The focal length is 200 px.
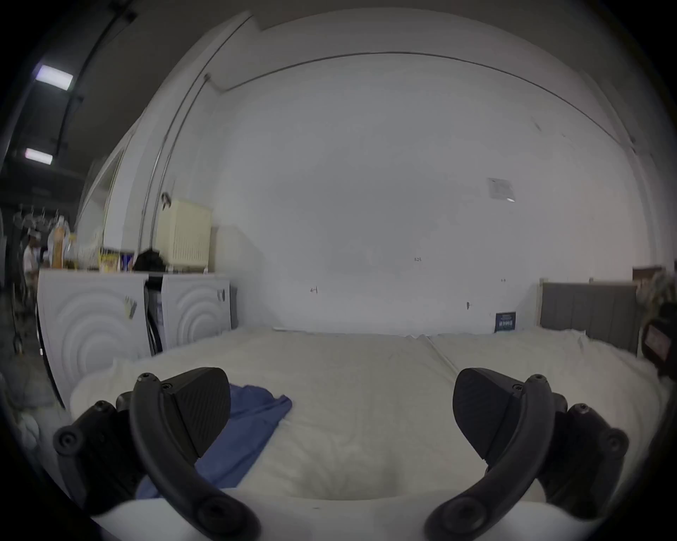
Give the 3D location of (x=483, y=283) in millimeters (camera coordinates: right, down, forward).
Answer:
(913, 75, 1058)

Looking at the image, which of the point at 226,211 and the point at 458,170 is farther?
the point at 226,211

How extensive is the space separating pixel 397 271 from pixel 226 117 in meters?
2.388

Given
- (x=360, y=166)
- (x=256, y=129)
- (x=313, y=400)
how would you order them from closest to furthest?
(x=313, y=400) → (x=360, y=166) → (x=256, y=129)

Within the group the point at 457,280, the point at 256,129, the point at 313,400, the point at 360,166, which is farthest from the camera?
the point at 256,129

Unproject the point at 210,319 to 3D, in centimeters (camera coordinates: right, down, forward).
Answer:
(-79.3, 30.3, 106.0)

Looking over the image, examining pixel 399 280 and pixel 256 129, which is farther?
pixel 256 129

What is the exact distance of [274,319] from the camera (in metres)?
1.335

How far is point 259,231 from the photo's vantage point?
1.386 meters

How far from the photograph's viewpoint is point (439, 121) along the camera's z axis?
1129 millimetres

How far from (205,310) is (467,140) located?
2132mm

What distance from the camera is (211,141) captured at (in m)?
1.585

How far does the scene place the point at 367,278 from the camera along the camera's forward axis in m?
1.213

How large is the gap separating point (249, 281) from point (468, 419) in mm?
1513

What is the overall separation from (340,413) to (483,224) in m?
1.312

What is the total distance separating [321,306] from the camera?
126.5 cm

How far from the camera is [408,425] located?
0.353 m

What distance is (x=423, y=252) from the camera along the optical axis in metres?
1.148

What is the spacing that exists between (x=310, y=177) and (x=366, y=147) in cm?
45.3

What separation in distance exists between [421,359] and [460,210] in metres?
0.953

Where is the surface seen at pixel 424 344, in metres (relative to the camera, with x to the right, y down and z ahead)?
(0.423, 0.363, 0.888)

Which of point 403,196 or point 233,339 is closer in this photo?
point 233,339

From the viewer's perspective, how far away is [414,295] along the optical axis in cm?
114.9
